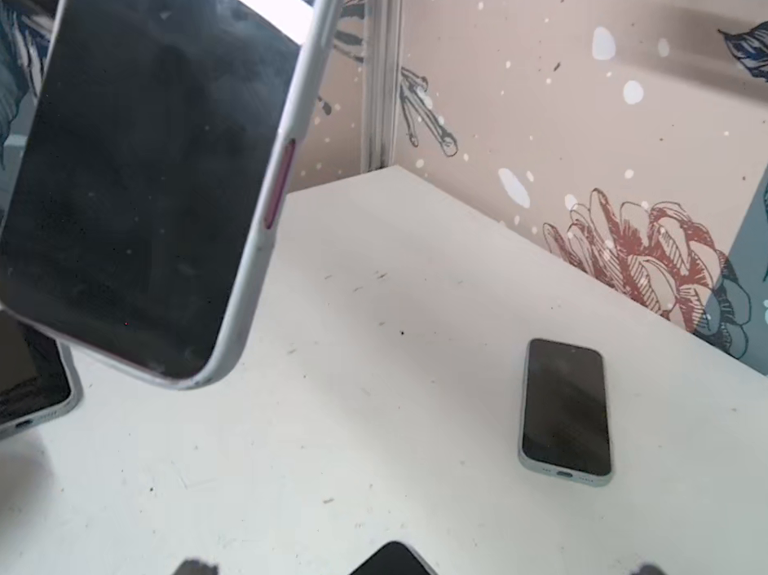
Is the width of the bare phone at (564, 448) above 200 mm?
No.
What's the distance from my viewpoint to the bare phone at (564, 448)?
17.3 in.
